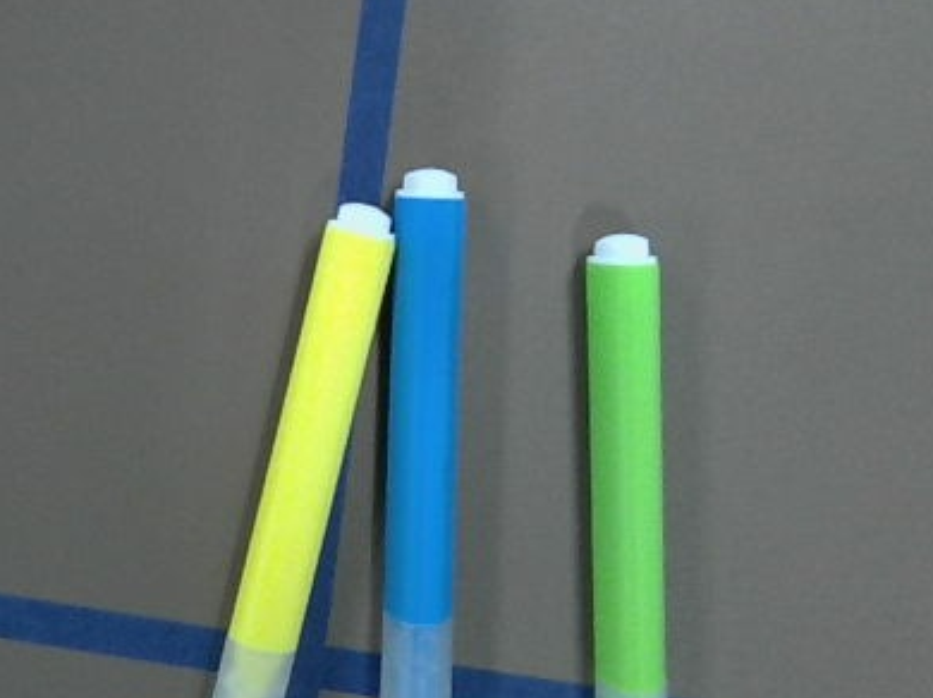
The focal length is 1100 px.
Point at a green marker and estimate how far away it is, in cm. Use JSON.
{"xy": [625, 452], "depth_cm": 22.7}
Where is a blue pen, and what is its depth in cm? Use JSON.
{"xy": [427, 419], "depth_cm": 22.9}
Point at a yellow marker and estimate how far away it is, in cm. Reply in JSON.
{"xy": [309, 443], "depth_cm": 22.9}
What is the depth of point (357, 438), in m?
0.24
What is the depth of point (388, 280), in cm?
23.5
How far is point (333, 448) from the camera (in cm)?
22.9
